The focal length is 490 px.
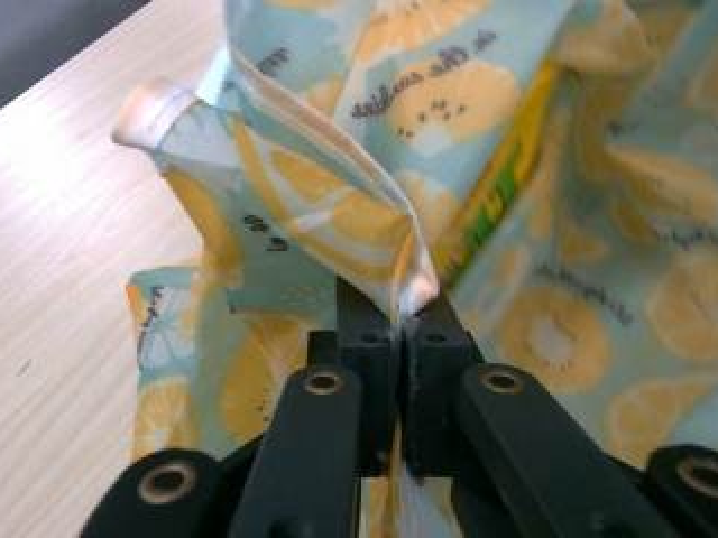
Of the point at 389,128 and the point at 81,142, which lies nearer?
the point at 389,128

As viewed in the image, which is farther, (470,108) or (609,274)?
(609,274)

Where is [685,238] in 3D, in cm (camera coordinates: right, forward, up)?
(13.7, 20.8, 1.3)

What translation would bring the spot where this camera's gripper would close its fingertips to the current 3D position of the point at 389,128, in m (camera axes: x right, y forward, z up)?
(0.001, 0.006, 0.042)

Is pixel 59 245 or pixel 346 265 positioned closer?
pixel 346 265

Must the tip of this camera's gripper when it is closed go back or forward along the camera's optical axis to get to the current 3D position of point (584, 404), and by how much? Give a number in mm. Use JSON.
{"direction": "forward", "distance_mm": 79}

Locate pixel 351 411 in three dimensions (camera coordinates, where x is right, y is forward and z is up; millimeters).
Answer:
(-1, 66, -19)

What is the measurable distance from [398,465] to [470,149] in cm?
7.0

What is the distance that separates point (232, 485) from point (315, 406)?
0.015 m

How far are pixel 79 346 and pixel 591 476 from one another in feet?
0.823

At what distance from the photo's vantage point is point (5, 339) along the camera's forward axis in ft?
0.820

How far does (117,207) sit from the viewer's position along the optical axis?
286 mm

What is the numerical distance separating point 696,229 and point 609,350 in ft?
0.208

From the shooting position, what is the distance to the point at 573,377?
0.649 feet

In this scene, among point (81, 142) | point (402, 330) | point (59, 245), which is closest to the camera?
point (402, 330)

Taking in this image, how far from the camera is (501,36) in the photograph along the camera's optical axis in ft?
0.417

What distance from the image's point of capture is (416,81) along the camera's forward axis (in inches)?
4.82

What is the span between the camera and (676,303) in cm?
20.4

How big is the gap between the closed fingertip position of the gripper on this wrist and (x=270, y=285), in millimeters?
40

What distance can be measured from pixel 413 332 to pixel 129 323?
203mm

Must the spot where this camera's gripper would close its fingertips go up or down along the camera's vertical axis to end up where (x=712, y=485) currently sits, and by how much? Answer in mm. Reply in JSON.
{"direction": "down", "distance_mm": 17}

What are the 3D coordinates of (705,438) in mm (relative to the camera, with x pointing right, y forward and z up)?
(126, 180, -62)

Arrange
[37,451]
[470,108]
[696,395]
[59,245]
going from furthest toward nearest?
[59,245] > [37,451] > [696,395] > [470,108]

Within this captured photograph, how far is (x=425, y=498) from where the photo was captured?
3.26 inches

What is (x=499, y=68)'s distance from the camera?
0.122 m

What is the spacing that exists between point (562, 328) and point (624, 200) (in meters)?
0.063

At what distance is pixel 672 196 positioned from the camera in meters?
0.205
